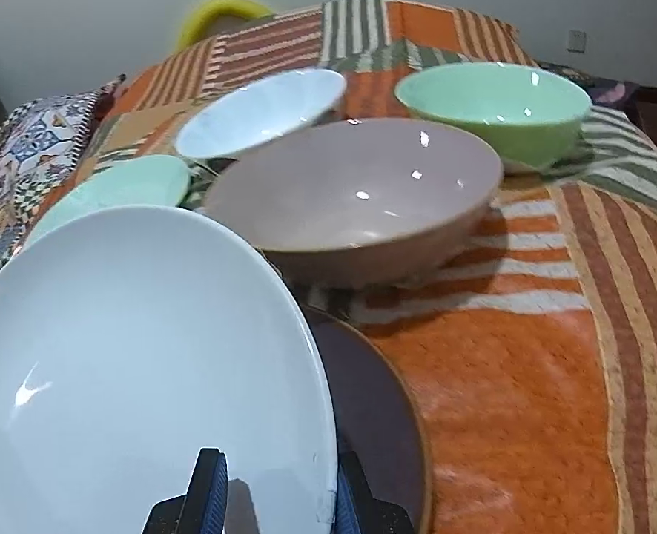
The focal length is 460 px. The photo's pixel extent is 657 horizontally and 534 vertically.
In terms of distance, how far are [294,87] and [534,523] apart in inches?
14.83

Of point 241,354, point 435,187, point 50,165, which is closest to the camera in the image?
point 241,354

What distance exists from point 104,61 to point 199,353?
1.647 metres

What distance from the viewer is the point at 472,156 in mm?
241

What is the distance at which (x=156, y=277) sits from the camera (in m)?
0.159

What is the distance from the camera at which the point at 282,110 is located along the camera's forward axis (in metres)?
0.403

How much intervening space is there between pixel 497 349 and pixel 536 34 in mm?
1719

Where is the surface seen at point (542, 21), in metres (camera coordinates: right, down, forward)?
(0.809, -0.948, 1.404)

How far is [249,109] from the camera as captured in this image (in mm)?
405

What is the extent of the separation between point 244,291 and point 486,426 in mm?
109

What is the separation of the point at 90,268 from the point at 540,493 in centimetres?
20.0

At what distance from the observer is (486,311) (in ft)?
0.676

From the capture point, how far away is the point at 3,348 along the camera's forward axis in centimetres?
16.5

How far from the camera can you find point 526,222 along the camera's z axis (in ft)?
0.821

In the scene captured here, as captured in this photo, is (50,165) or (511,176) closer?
(511,176)

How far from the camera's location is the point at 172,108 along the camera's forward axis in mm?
671

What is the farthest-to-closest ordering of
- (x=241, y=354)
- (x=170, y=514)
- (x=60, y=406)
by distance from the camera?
(x=60, y=406) → (x=241, y=354) → (x=170, y=514)

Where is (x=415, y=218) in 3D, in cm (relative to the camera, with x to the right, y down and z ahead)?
(5.0, -2.9, 26.0)

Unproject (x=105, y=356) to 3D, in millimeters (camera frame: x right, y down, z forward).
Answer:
(-86, 32, 160)

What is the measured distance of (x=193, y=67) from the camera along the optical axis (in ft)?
2.412

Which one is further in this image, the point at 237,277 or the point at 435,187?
the point at 435,187

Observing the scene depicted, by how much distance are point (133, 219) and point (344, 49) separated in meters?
0.562

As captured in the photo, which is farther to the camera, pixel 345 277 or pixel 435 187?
pixel 435 187
